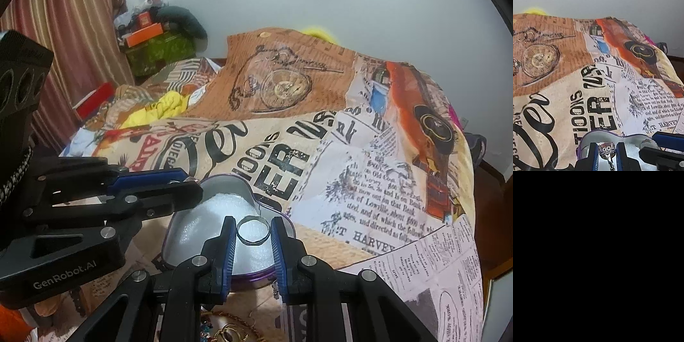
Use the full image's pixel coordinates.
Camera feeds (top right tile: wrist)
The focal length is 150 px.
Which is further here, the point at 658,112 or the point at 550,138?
the point at 658,112

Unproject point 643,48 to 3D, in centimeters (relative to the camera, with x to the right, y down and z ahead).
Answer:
(19.9, -17.5, 63.0)

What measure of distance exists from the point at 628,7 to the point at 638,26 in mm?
276

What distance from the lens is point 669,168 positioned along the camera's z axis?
9.6 centimetres

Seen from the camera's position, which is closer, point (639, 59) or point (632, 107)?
point (632, 107)

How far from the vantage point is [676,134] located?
131 millimetres

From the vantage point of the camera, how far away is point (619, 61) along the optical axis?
0.41m

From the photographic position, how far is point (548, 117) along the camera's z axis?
0.23m

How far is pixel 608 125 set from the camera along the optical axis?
22.2 cm

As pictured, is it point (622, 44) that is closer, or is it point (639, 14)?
point (622, 44)

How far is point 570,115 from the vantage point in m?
0.21

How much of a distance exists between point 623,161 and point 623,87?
196 millimetres

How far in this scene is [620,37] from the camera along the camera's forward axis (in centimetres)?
65.6

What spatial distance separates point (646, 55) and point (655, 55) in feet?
0.17

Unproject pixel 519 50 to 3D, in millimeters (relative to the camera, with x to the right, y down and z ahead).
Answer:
(-256, -124, 419)

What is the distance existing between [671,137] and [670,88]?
213 mm

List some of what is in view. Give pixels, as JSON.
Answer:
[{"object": "stone-set silver ring", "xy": [608, 154]}]

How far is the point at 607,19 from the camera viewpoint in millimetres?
723
